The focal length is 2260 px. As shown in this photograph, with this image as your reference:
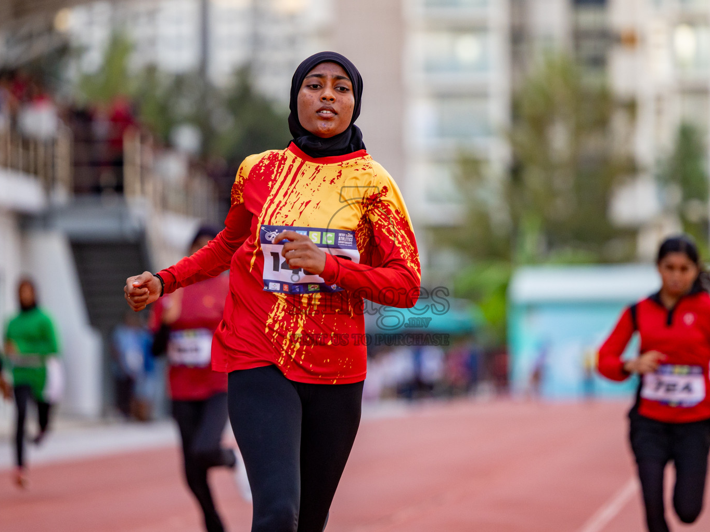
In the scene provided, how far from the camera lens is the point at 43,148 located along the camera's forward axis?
40634 mm

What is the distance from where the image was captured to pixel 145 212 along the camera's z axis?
4194cm

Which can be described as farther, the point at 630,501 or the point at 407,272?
the point at 630,501

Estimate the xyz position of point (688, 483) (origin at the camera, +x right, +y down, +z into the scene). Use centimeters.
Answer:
(169, 110, 1142)

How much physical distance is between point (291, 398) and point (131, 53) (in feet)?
223

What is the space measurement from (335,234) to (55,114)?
32442 millimetres

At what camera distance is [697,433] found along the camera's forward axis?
11.6 meters

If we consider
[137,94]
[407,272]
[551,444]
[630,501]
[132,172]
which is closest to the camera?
[407,272]

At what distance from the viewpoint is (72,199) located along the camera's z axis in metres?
42.6

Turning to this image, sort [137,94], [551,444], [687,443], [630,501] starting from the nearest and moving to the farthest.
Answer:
[687,443], [630,501], [551,444], [137,94]

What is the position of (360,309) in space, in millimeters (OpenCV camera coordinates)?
(20, 152, 7810)

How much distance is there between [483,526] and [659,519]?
546 centimetres

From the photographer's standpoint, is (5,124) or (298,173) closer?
(298,173)

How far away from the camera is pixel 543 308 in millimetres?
69277

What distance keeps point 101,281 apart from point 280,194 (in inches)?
1458

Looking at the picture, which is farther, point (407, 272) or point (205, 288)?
point (205, 288)

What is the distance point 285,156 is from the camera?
793cm

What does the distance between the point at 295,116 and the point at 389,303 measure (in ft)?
3.08

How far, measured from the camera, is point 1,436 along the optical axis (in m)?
34.0

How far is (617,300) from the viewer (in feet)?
224

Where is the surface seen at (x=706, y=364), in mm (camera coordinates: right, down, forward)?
(1844, 518, 11845)

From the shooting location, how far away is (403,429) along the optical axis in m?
41.4

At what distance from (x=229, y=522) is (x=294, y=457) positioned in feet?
31.0
